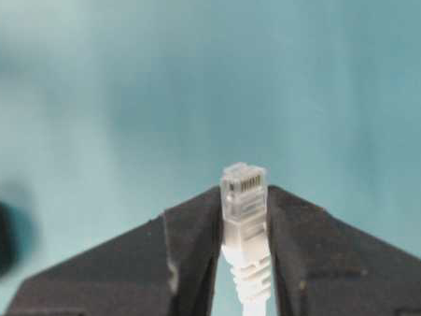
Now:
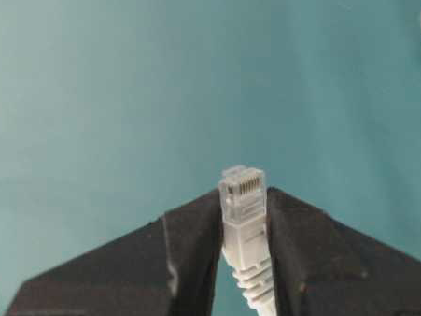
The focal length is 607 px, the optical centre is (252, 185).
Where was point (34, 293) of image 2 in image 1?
on the gripper
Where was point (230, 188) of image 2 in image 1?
moved
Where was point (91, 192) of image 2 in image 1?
out of view
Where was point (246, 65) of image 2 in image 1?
out of view
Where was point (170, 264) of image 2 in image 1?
on the gripper
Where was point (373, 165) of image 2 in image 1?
out of view
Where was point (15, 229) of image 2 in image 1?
out of view
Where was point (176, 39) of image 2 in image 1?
out of view
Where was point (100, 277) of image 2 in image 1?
on the gripper
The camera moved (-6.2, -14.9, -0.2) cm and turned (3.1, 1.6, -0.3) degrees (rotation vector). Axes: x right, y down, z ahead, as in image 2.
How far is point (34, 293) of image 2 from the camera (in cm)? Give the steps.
In image 1: it moves with the camera, so can't triangulate
Depth ≈ 8.2 cm
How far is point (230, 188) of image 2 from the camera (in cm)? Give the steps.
In image 1: it moved, so can't triangulate
Depth ≈ 15.3 cm
